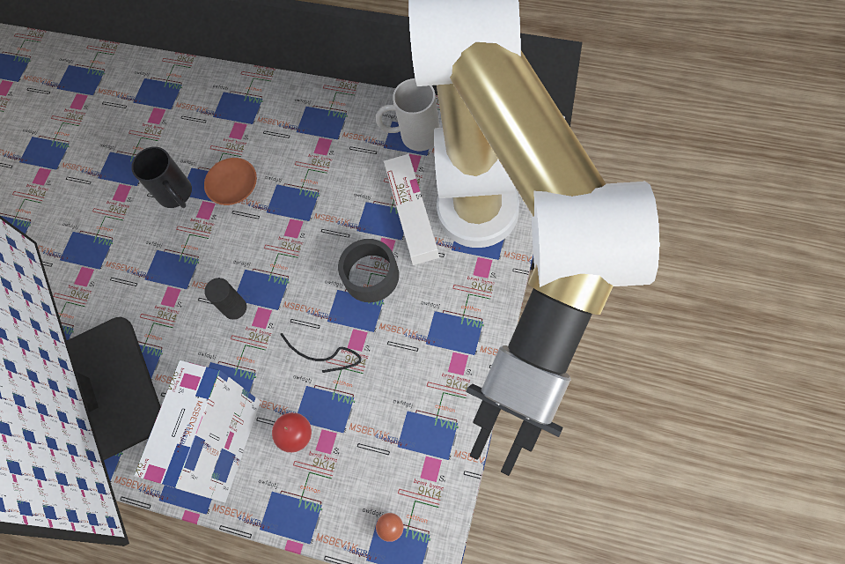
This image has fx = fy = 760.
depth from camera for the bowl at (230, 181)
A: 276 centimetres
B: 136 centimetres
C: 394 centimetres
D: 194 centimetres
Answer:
B: 136 centimetres
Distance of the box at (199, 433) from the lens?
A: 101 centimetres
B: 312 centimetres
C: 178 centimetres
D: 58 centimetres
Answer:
A: 101 centimetres
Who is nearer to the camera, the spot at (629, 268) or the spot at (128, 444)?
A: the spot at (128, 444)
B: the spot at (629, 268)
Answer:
B: the spot at (629, 268)
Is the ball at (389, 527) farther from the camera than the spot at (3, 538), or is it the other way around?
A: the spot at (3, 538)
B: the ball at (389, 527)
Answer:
A: the spot at (3, 538)
